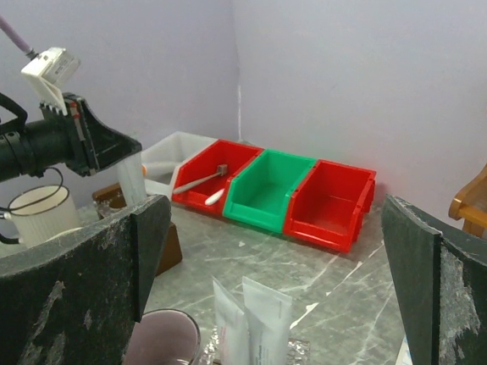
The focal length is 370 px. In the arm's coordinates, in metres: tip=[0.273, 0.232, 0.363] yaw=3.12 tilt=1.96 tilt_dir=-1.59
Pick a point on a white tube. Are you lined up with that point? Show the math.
White tube: at (267, 301)
Going straight down, the gripper lands: below the image
Offset right in the image ≈ -0.012 m
Offset up in the image ≈ 0.097 m
Image right, in the arm's axes = (cos(yaw), sin(yaw)) = (cos(3.12), sin(3.12)) = (-1.000, 0.022)
Image up, in the arm's axes = (-sin(yaw), cos(yaw)) = (-0.022, -1.000)
Move = offset right · image right + offset up · image up = -0.012 · (-1.000, 0.022) + 0.097 · (-0.022, -1.000) = (0.010, -0.097) m
New position = tip + move = (0.273, 0.232) + (0.010, -0.097) = (0.283, 0.135) m
Distance to move = √(0.010² + (-0.097)²) = 0.098 m
Lined up (within 0.02 m)? 0.098 ≥ 0.02, so no
